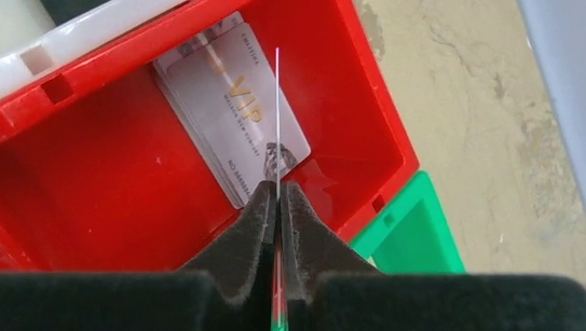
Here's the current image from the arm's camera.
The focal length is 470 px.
What depth does the camera see the point at x=324, y=104 at, in m? Roughly is fine. Tell me briefly.
Along the camera's viewing axis, the point at x=324, y=104 is 0.24 m out.
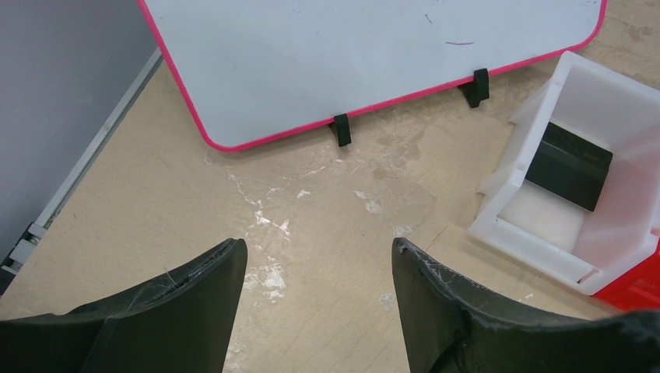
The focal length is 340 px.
What depth does the camera see the point at x=173, y=140 at, in m? Roughly is fine. Tell me briefly.
Along the camera's viewing axis, the point at x=173, y=140 is 0.36 m out.
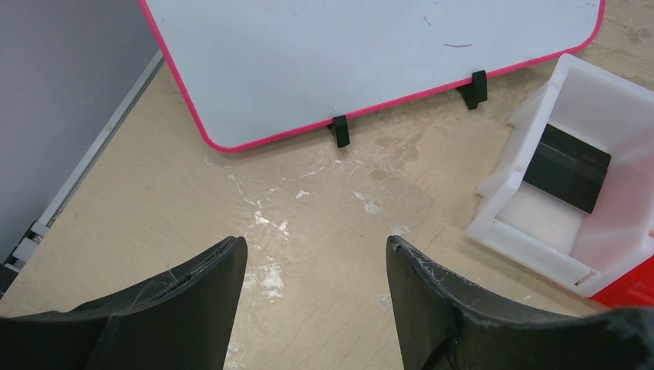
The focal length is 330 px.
What depth does the camera see the point at x=632, y=129 at, in m? Roughly is fine. Tell me briefly.
Along the camera's viewing axis, the point at x=632, y=129 is 0.31 m out.
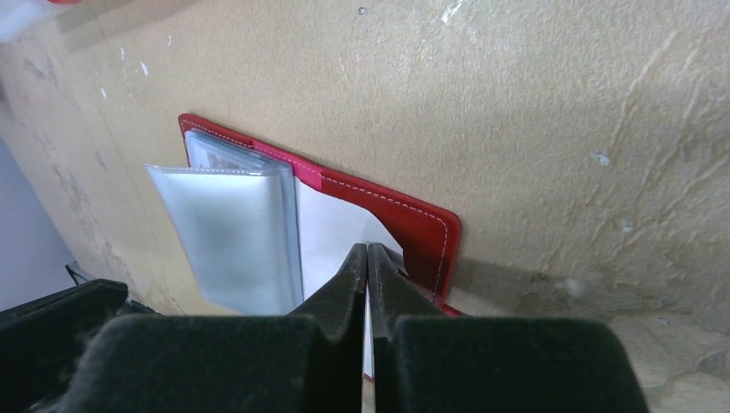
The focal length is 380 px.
What depth does the camera see the point at x=318, y=242 at, in m? Roughly is fine. Tell me briefly.
Along the camera's viewing axis, the point at x=318, y=242 is 0.17 m out.
